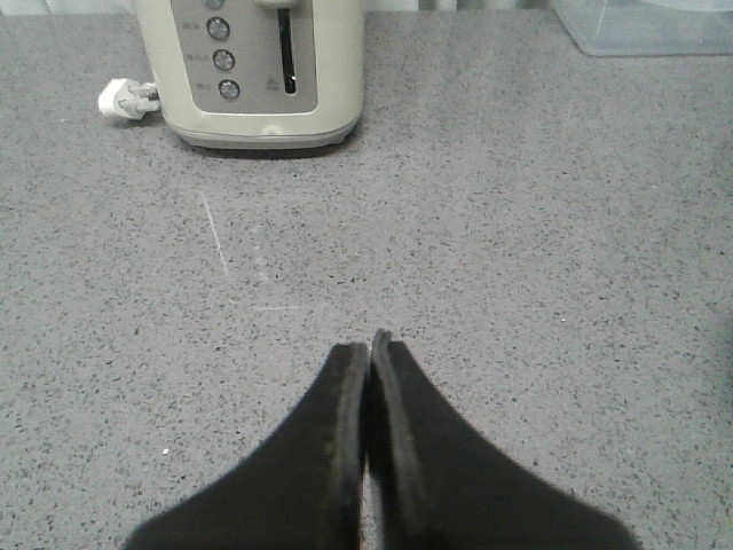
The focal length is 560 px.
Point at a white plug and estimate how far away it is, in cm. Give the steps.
Location: (126, 100)
Edges: (129, 79), (129, 119)
Size in pixels = 119 - 79 = 40 px
True size ~ 3.1 cm
Depth = focal length * true size / size in pixels = 560 * 3.1 / 40 = 43.4 cm
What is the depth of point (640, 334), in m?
0.323
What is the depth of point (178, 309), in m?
0.329
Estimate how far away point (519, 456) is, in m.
0.273
